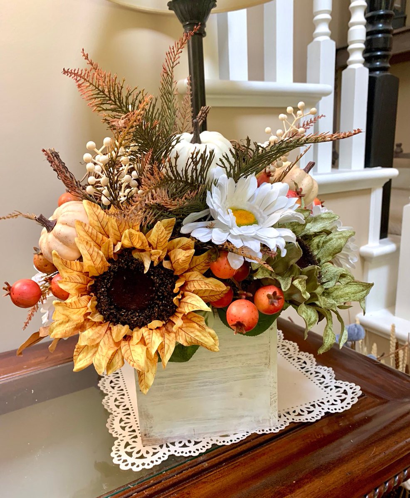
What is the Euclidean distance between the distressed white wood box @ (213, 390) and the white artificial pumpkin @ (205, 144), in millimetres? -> 260 mm.
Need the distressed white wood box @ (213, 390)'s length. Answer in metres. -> 0.163 m.
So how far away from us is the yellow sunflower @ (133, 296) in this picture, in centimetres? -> 48.7 cm.
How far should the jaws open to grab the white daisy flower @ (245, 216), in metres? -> 0.111 m.
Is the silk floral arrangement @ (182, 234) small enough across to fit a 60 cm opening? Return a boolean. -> True
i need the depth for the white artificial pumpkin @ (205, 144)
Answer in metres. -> 0.519 m.
